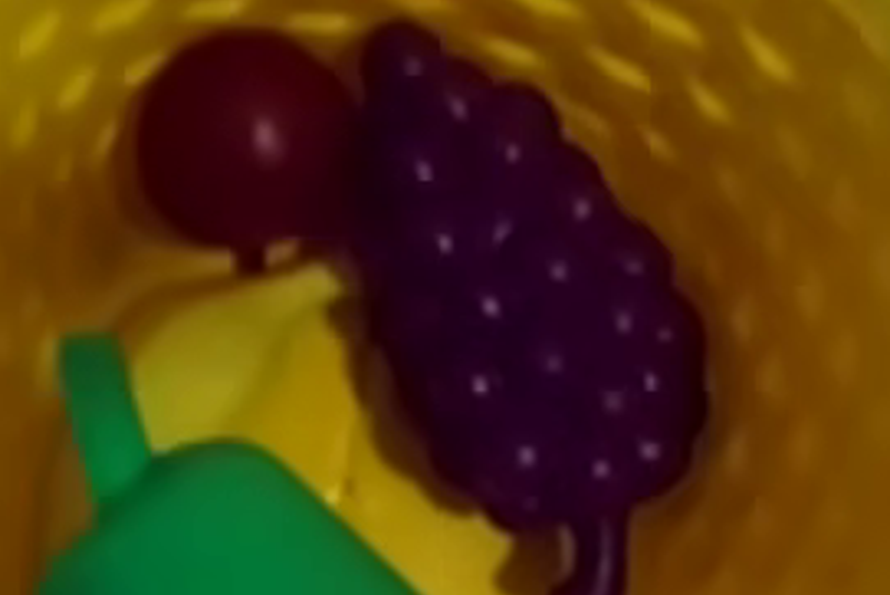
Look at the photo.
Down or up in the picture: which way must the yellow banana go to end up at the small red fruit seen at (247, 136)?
up

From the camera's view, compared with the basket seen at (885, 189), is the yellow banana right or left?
left

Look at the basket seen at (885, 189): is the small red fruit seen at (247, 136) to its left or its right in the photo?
left

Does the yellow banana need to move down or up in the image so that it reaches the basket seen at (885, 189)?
up

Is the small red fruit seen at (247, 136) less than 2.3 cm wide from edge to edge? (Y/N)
N

